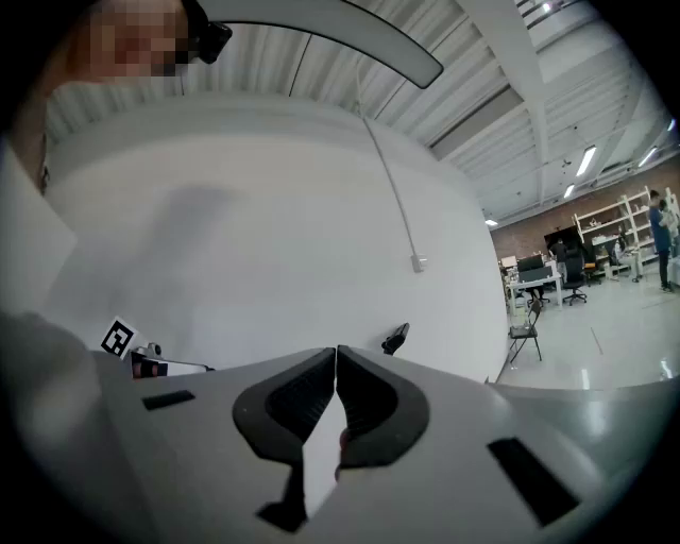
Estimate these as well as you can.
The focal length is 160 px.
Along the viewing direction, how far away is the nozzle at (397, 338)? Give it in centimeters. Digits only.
47.1
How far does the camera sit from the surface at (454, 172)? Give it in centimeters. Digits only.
162.3
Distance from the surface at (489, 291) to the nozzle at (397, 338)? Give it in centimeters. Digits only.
166.8
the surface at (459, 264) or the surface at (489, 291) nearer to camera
surface at (459, 264)
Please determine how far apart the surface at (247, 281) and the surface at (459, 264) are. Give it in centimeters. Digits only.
139.1
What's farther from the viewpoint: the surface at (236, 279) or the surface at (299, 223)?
surface at (299, 223)
